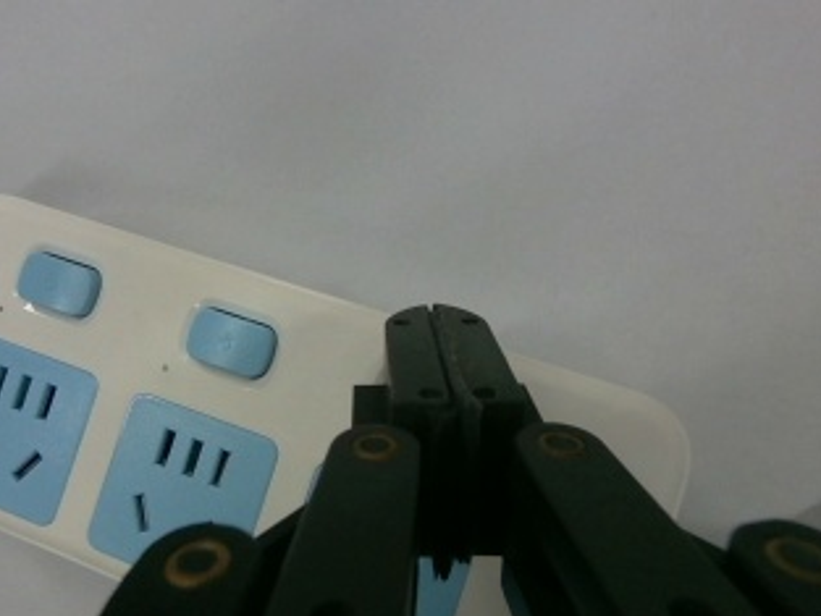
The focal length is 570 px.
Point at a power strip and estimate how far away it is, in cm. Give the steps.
Pixel: (121, 407)
Opposite edges: (82, 563), (180, 250)
Span in the image = sqrt((180 - 82)**2 + (563 - 250)**2) = 328 px
Physical span ~ 6.9 cm
Distance = focal length * physical span / span in the image = 570 * 6.9 / 328 = 12.0 cm
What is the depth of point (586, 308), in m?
0.140
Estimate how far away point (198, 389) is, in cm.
11.8
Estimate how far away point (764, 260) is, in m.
0.135
